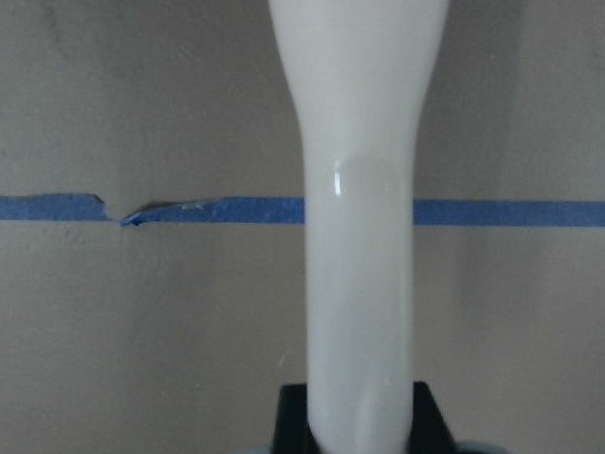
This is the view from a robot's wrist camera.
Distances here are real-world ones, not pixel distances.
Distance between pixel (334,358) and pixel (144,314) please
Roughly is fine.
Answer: 4 inches
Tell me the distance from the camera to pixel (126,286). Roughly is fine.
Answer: 8 inches
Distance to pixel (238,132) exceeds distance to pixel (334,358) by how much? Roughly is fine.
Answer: 2 inches
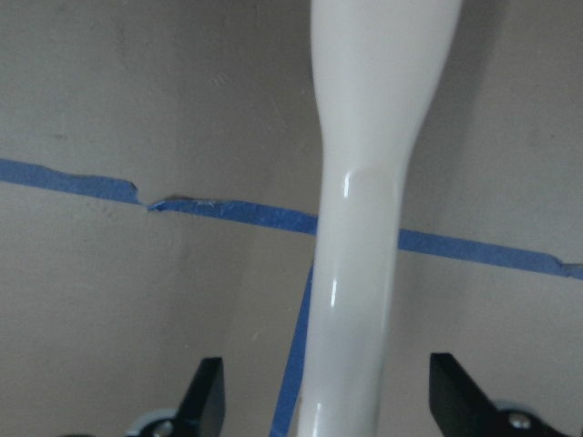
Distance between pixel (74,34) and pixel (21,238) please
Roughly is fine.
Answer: 4 inches
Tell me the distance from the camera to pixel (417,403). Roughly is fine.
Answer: 9 inches
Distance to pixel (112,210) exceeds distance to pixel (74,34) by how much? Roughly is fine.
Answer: 1 inch
